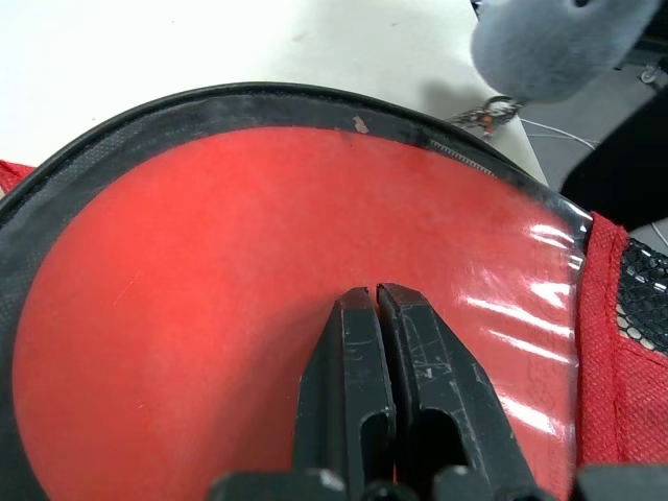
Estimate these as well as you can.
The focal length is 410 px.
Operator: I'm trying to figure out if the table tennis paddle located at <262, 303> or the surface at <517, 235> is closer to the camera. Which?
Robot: the table tennis paddle located at <262, 303>
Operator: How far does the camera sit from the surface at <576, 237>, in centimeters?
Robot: 13.5 cm
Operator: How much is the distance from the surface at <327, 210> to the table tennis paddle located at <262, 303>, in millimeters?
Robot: 35 mm
